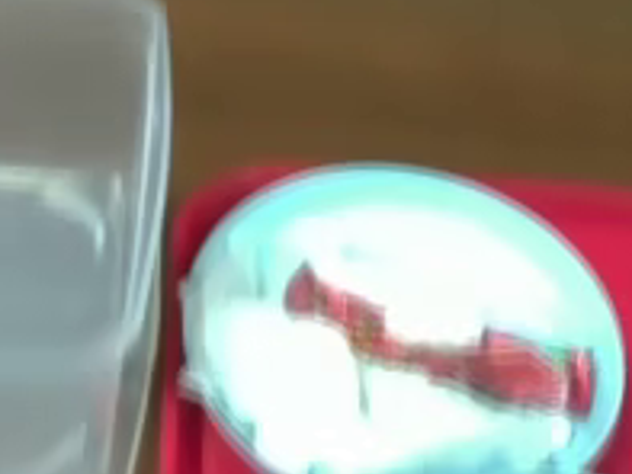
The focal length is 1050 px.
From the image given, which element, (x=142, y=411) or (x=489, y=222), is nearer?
(x=142, y=411)

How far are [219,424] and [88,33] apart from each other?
164 millimetres

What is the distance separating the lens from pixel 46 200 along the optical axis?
0.482 m

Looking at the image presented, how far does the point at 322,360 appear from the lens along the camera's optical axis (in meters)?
0.400

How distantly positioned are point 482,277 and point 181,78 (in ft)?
0.647

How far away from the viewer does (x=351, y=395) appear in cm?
40.1

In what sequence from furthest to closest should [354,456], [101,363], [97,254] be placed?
[97,254] → [354,456] → [101,363]

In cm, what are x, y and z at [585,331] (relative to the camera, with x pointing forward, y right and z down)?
(44.9, 11.9, 4.2)

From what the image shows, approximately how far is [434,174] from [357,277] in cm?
9.3

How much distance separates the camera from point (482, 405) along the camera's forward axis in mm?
409

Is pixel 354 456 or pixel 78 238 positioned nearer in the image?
pixel 354 456

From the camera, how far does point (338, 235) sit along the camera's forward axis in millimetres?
483

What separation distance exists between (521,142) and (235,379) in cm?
24.1

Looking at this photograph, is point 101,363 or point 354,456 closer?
point 101,363

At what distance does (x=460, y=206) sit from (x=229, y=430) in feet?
0.544

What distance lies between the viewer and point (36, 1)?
0.426 m

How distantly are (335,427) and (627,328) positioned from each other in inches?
6.18

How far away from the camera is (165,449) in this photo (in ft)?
1.279

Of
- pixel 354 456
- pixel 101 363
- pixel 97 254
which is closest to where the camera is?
pixel 101 363

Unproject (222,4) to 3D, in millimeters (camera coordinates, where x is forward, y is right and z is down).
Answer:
(614, -51, -134)

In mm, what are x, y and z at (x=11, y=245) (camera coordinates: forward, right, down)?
(463, -126, 3)

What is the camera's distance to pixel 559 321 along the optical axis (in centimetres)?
45.7

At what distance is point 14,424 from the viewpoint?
33.8 cm
